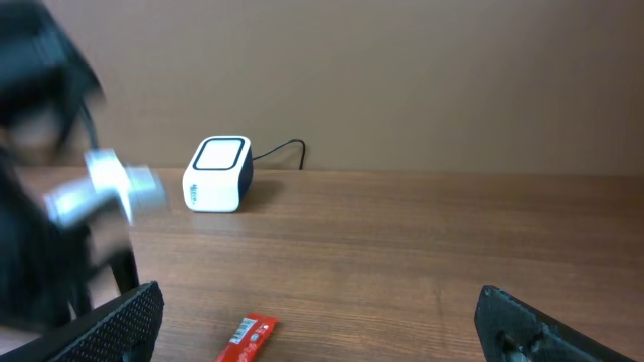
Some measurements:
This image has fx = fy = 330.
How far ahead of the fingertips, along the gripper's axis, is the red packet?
roughly 14.3 centimeters

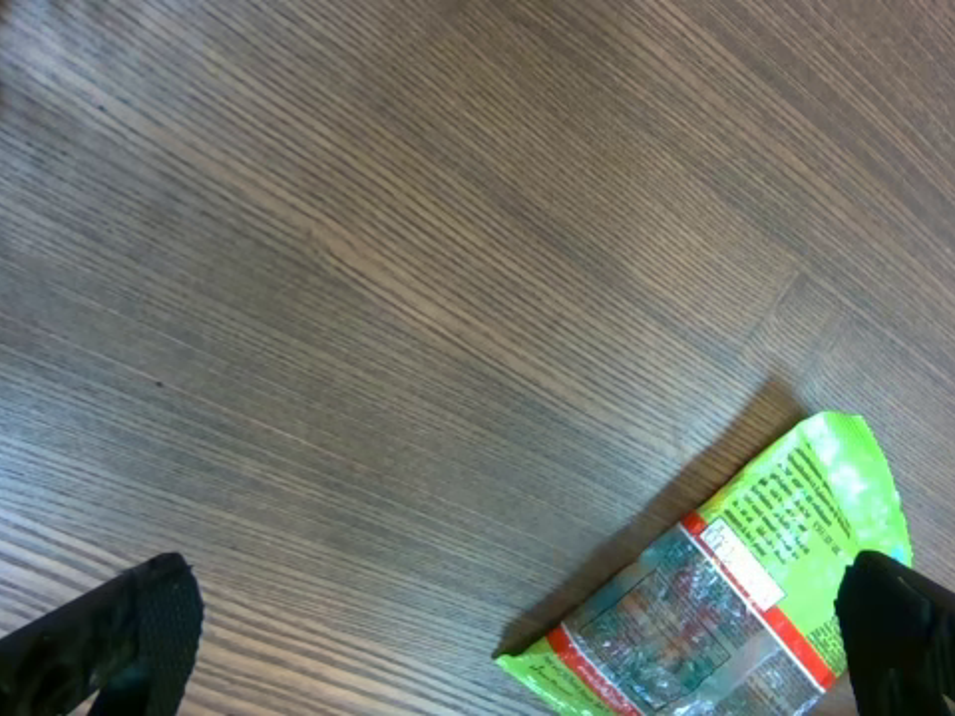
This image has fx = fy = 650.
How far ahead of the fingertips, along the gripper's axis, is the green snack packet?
roughly 12.3 centimeters

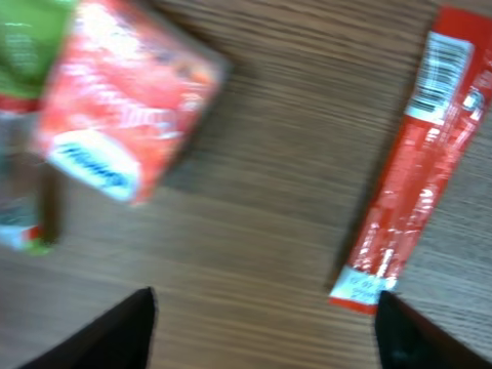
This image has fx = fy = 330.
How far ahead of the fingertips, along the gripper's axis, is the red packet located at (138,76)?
roughly 5.4 centimeters

